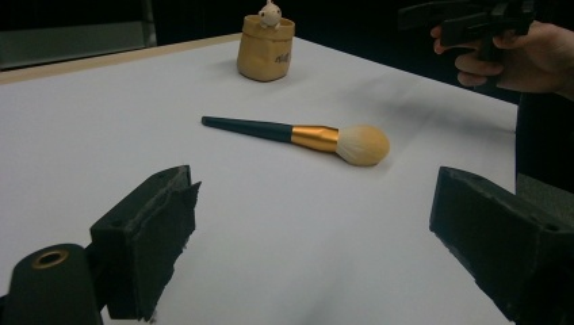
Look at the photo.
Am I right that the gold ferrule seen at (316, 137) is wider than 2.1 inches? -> No.
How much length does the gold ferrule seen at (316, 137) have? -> Approx. 1.8 inches.
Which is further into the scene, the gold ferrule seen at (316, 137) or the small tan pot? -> The small tan pot.
